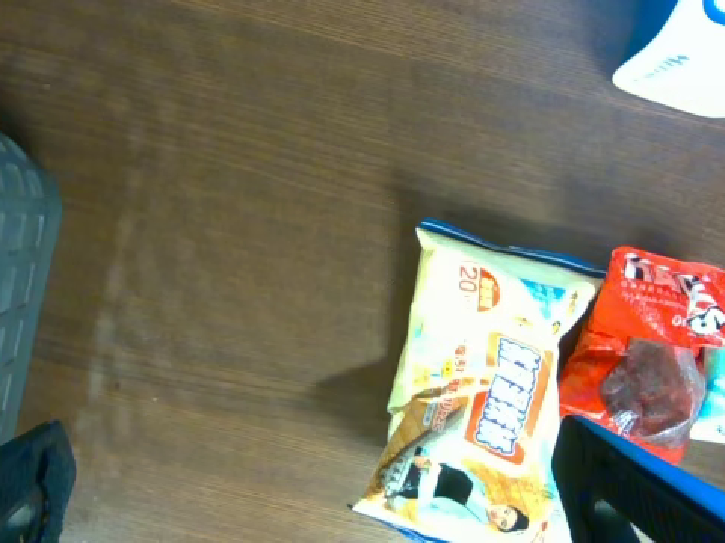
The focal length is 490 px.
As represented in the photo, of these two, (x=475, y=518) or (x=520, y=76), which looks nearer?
(x=475, y=518)

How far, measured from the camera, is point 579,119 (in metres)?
0.360

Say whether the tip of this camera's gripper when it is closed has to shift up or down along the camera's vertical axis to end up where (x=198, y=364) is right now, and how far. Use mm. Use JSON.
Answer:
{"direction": "down", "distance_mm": 34}

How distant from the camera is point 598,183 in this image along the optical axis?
36.4 cm

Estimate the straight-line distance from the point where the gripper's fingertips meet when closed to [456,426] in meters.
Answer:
0.253

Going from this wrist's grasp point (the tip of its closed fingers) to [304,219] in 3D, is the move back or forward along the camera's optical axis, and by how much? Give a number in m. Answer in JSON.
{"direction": "forward", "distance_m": 0.254}

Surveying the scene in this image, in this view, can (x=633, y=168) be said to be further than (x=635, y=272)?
Yes

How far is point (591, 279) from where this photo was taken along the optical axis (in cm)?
34.7

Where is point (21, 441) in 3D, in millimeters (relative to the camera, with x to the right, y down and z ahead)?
(-57, 29, 77)

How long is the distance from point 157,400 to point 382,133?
0.254 metres

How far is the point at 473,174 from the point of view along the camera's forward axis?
356 millimetres

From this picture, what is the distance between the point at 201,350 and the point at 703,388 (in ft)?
1.130

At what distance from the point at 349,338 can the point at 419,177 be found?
0.413ft

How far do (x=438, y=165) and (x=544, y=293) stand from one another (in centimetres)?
11.3

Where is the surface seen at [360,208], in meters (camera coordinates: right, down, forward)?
(-0.002, -0.045, 0.352)

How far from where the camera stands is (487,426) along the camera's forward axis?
327 millimetres

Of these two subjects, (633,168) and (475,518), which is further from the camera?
(633,168)

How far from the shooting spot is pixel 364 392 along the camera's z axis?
36.1 centimetres

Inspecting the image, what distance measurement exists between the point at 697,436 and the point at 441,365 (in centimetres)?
18.6

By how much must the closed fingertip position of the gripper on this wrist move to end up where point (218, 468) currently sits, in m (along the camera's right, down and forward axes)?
(-0.098, 0.113, 0.262)

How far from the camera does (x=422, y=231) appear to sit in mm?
329

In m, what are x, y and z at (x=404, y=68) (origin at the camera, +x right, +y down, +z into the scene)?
(0.028, -0.143, 0.347)

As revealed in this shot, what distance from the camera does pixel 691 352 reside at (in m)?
0.341

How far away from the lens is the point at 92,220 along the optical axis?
1.103 ft

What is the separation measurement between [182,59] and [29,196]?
140 mm
